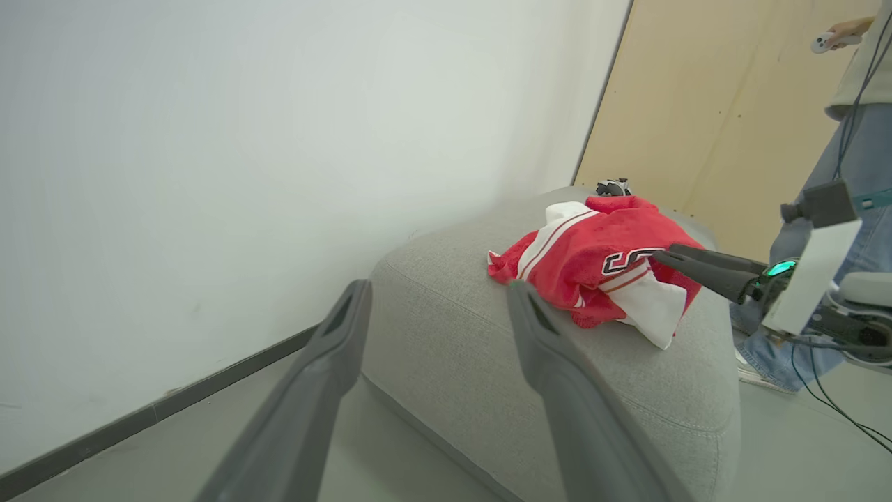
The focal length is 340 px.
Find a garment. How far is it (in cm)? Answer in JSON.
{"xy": [580, 259], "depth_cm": 40.1}
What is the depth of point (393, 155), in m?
0.844
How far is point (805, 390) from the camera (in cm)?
95.4
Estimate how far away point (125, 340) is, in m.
0.519
